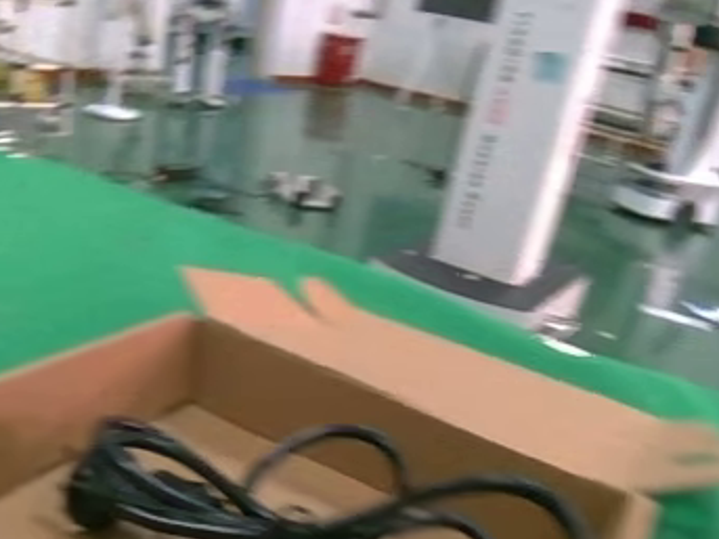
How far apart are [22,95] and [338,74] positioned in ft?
10.678

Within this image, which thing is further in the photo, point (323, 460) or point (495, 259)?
point (495, 259)

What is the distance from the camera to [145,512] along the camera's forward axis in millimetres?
294

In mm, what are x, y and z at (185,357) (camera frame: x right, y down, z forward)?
(-96, 48, 443)

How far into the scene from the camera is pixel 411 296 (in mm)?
703

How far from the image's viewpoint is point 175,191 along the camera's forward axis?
3.984 m

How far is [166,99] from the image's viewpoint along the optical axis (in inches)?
243.20

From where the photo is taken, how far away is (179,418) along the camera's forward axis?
0.436 m

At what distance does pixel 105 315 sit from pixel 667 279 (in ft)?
12.654

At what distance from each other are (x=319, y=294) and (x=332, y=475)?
23.9 cm

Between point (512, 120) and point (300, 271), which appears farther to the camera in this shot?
point (512, 120)

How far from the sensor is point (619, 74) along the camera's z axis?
5906mm

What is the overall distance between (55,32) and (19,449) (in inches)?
202.85

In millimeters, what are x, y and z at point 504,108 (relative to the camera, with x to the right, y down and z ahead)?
(399, -448, 2446)

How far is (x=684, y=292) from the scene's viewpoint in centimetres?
390.9

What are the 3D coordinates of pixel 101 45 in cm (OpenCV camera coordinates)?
(-175.1, -151.3, 557.1)

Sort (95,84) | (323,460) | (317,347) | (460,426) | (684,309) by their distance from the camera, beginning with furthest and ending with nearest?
(95,84), (684,309), (317,347), (323,460), (460,426)

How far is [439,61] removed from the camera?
23.377 ft

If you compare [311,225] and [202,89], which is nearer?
[311,225]

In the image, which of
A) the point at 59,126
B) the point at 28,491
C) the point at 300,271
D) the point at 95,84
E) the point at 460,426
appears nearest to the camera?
the point at 28,491

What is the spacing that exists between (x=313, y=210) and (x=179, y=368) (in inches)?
145.16

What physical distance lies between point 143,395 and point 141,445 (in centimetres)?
8.6

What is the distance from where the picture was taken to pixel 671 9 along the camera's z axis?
111.99 inches
